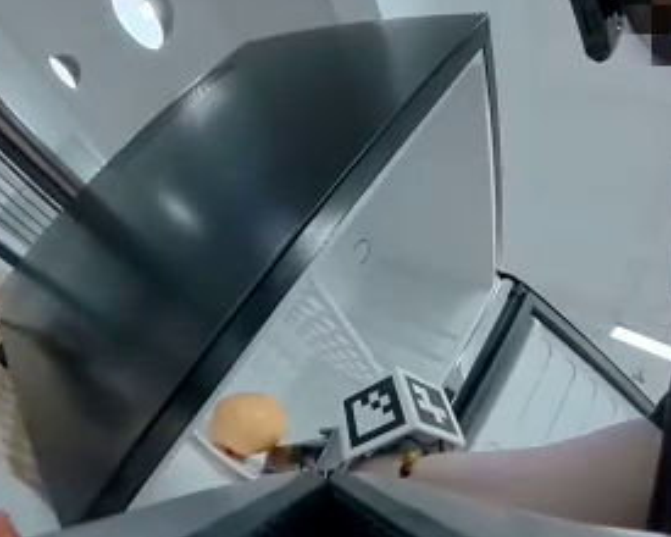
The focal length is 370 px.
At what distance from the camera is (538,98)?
105.12 inches

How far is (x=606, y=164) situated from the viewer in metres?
2.691

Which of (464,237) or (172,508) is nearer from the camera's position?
(172,508)

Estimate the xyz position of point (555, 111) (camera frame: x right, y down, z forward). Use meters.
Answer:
(1.782, -1.290, 2.658)

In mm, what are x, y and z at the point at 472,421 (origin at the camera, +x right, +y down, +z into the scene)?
(190, 209, 470)

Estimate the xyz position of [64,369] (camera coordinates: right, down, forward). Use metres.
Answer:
(-0.173, 0.064, 0.197)

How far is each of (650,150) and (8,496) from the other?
361.3 centimetres

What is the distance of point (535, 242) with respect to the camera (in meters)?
3.823

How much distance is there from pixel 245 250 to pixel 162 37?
2784mm

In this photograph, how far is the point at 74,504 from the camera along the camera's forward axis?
0.138 m

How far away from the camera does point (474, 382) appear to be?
19.45 inches

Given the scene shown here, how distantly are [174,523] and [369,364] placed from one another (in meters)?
0.341

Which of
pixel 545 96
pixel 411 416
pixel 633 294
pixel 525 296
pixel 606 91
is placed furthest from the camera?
pixel 633 294

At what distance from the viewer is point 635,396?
54.7cm

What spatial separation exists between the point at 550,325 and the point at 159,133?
615 millimetres

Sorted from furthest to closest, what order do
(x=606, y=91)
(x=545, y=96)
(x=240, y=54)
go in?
(x=545, y=96)
(x=606, y=91)
(x=240, y=54)

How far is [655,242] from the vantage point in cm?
284.9

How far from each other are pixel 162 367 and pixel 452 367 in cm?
44.1

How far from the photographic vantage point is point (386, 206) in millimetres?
538

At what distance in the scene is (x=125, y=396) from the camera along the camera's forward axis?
16.6 cm

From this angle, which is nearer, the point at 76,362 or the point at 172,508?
the point at 172,508

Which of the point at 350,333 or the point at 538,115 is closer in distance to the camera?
the point at 350,333

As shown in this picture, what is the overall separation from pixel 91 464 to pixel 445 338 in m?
0.489
